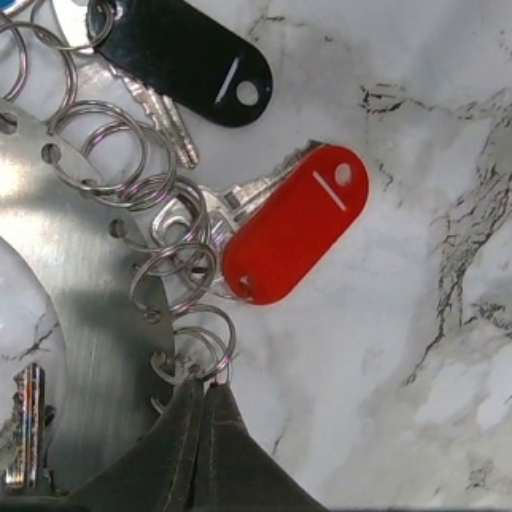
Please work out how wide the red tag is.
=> 21mm
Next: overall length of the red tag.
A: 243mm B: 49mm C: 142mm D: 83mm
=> B: 49mm
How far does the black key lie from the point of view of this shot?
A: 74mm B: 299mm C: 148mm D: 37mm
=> C: 148mm
